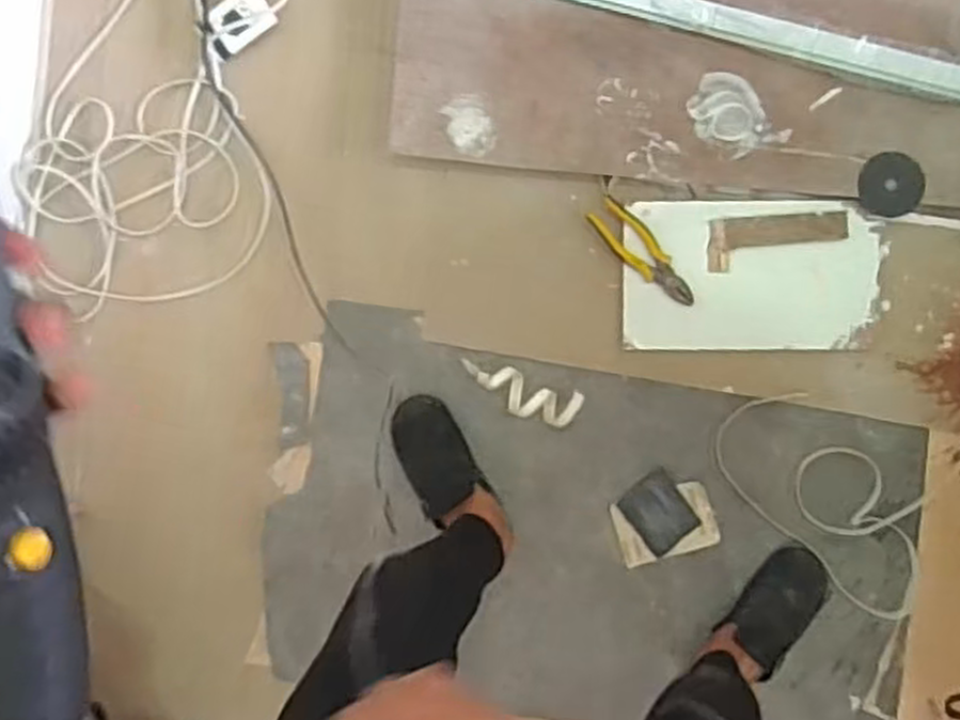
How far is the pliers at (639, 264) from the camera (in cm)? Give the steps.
Edge pixels: (605, 206), (694, 304)
Actual size across the view ~ 20.9 cm
Size in the image = sqrt((694 - 605)**2 + (304 - 206)**2) = 132 px
Focal length ~ 840 px
Depth = focal length * actual size / size in the image = 840 * 20.9 / 132 = 133.0 cm
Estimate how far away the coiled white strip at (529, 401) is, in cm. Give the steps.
Edge pixels: (459, 361), (582, 407)
Actual size across the view ~ 21.3 cm
Size in the image = sqrt((582 - 459)**2 + (407 - 361)**2) = 131 px
Depth = focal length * actual size / size in the image = 840 * 21.3 / 131 = 136.6 cm
